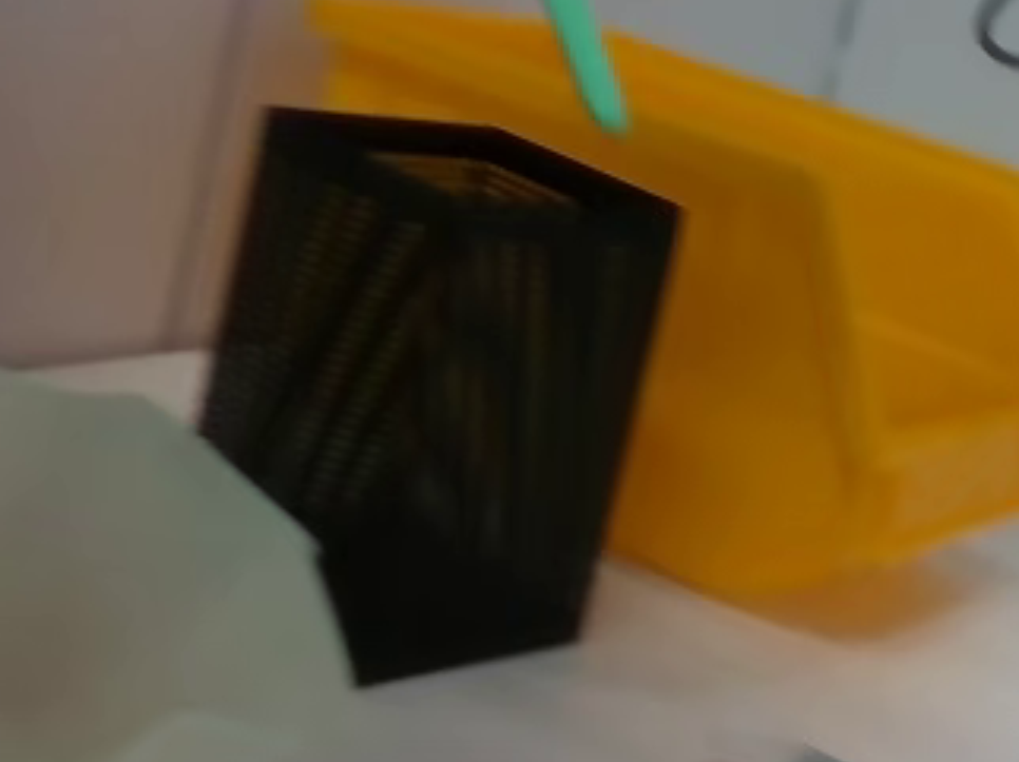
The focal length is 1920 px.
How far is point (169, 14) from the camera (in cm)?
56.5
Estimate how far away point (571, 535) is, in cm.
45.2
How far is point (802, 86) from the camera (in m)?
0.929
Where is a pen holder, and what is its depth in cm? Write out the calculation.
Location: (447, 286)
Opposite edges: (217, 360), (621, 450)
Apparent size = sqrt((621 - 217)^2 + (450 - 360)^2) = 414 px
Real size ≈ 9.4 cm
Distance from the camera = focal length * real size / apparent size = 1920 * 9.4 / 414 = 43.6 cm
